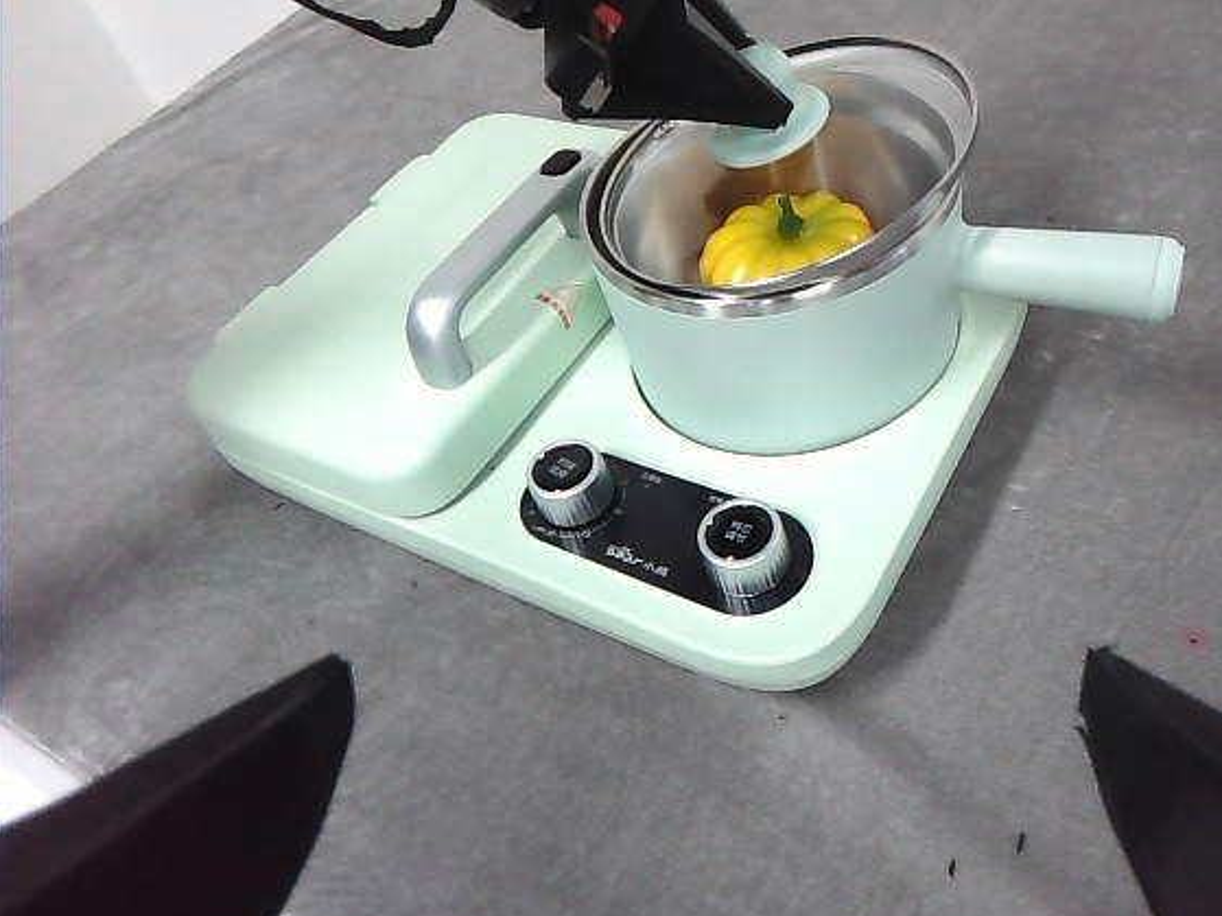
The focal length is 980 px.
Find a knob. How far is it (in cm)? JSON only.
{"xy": [569, 479], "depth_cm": 40.8}
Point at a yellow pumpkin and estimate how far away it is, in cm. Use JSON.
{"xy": [777, 235], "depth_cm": 43.4}
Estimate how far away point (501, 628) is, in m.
0.456
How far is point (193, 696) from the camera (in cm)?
46.5
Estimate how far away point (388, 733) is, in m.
0.431
